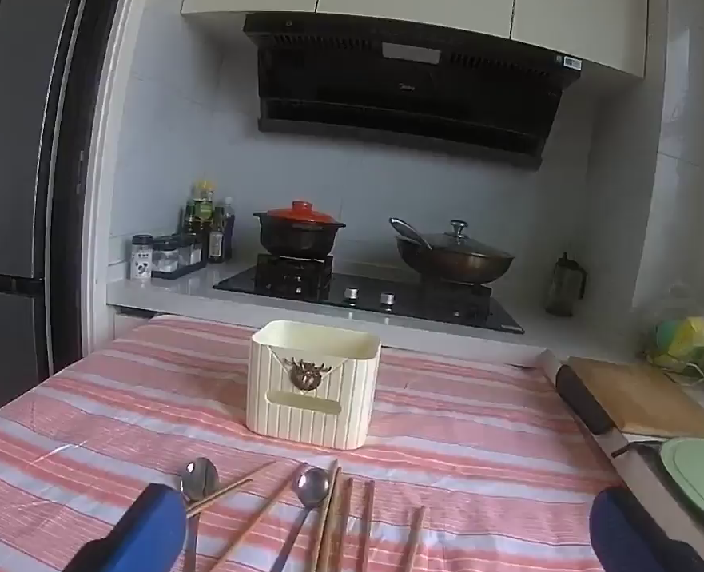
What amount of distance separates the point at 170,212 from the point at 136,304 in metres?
0.41

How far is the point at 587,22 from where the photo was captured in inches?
41.82

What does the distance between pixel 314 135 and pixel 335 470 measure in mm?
1205

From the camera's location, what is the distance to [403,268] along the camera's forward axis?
160.0 cm

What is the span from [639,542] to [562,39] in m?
1.32

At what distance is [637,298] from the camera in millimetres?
1053

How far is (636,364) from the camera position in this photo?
0.98 m

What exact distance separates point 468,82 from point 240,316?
90.0 centimetres

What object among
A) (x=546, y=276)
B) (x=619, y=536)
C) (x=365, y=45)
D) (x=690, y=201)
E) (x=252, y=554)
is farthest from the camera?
(x=546, y=276)

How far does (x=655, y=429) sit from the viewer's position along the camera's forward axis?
577mm

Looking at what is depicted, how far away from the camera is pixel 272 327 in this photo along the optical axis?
69.2 cm

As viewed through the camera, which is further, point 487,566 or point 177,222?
point 177,222

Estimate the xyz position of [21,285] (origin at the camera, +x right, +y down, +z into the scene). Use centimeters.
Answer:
(-84.6, -2.5, 105.4)

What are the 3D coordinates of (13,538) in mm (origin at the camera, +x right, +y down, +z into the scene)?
(-319, 218, 327)

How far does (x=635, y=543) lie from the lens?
0.08 meters

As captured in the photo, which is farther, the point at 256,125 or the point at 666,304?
the point at 256,125

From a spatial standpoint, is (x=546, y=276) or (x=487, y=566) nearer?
(x=487, y=566)

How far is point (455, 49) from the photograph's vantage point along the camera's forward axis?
3.739 ft

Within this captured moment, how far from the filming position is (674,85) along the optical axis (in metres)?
0.96

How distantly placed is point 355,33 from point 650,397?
106.5 cm

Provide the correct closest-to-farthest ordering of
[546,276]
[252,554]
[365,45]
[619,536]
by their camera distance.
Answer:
[619,536] < [252,554] < [365,45] < [546,276]

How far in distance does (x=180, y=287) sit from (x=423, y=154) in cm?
87.0

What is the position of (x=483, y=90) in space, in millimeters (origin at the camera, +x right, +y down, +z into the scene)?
(369, -573, 1308)
